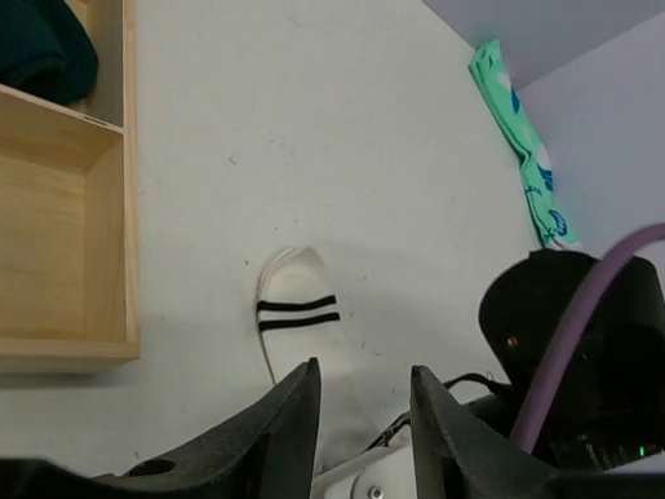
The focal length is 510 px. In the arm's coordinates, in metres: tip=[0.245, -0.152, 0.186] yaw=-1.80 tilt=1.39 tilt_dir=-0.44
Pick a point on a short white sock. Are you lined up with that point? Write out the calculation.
Short white sock: at (298, 313)
Where the gripper would land if it went straight down: (106, 434)
Error right in the image ≈ 0.114 m
Error up in the image ≈ 0.106 m
Image right, in the arm's axes = (cos(yaw), sin(yaw)) = (cos(-1.80), sin(-1.80)) = (-0.227, -0.974)
Image up, in the arm's axes = (-sin(yaw), cos(yaw)) = (0.974, -0.227)
Move = error right × image right + error up × image up = 0.114 × (-0.227, -0.974) + 0.106 × (0.974, -0.227) = (0.077, -0.135) m
Goal = tip + move = (0.245, -0.152) + (0.077, -0.135) = (0.322, -0.287) m
Length of the move = √(0.077² + (-0.135)²) = 0.155 m
Lined up (within 0.02 m)? 0.155 ≥ 0.02, so no
